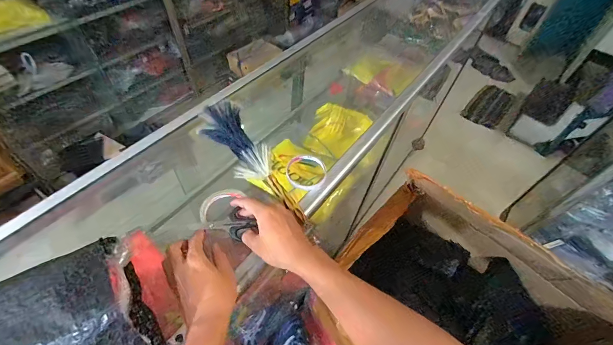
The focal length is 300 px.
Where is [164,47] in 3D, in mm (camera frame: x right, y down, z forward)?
(-806, -708, 1701)

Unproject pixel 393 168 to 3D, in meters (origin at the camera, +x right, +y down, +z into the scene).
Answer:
(0.608, -0.025, 2.105)

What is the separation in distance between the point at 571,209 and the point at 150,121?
204.4 centimetres

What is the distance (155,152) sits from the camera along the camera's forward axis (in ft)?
5.552

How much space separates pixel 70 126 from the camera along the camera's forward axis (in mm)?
1509

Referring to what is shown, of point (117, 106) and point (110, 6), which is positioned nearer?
point (110, 6)

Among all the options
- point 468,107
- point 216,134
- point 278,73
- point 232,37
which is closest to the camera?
point 216,134

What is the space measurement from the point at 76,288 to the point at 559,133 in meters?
2.608

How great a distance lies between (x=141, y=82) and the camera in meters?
1.667

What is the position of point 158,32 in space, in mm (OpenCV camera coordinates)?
(-808, -760, 1636)

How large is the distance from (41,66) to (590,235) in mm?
2379

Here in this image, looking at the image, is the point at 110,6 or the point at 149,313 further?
the point at 110,6

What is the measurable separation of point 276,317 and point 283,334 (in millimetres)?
62

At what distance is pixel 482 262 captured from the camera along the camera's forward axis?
100.2cm

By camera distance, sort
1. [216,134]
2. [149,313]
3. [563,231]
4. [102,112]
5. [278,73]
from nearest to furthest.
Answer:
1. [149,313]
2. [216,134]
3. [278,73]
4. [563,231]
5. [102,112]

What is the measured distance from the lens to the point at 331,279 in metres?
0.418

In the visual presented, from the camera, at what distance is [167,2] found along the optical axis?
1.601 meters

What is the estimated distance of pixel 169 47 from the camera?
1.729 meters

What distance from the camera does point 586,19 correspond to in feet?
6.676

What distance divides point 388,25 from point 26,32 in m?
1.785

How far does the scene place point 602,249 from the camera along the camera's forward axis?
111.7 centimetres

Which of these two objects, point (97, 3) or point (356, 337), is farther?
point (97, 3)

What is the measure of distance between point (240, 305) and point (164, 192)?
0.960m
